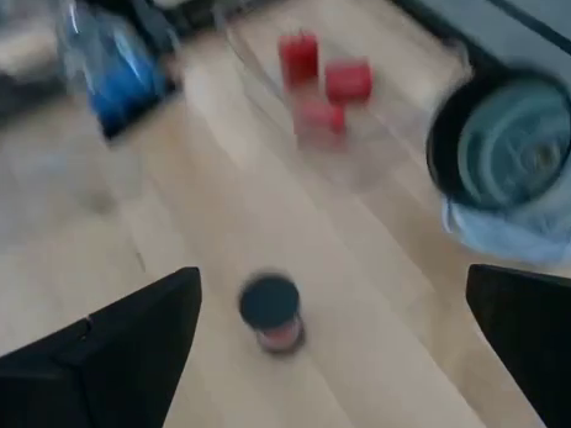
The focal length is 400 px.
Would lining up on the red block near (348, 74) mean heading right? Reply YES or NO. YES.
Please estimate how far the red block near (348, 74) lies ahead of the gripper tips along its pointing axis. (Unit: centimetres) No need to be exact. 43 centimetres.
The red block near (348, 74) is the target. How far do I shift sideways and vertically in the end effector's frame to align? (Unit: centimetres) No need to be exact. Right 5 centimetres and up 5 centimetres.
